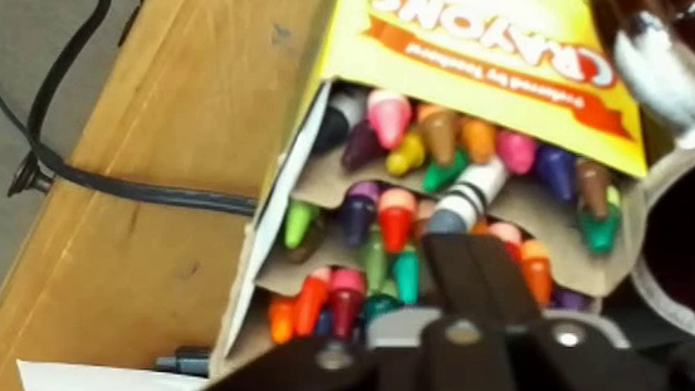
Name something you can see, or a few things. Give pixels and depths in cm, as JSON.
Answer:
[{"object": "grey-tipped crayon", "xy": [466, 195], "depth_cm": 18.9}]

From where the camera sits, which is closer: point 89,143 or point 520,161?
point 520,161

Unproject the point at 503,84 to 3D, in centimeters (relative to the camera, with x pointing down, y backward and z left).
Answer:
(-2.4, -20.3, -3.4)

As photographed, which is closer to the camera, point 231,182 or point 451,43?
point 451,43

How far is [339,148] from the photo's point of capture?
0.657 ft

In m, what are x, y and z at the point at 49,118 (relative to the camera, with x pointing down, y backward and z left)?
(-0.118, -1.394, 0.459)

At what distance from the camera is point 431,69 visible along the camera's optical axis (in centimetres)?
20.0

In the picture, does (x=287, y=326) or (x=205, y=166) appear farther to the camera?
(x=205, y=166)

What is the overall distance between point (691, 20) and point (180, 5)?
0.16m

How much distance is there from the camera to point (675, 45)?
182mm

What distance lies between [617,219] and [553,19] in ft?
0.20

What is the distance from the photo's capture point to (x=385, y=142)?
0.19 meters

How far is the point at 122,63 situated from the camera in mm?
316

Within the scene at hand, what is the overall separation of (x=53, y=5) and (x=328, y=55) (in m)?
1.15

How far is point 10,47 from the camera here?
130.9cm

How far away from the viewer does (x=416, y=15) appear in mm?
213

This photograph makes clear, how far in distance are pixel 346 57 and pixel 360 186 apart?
0.091 feet

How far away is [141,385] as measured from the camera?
16.12 inches
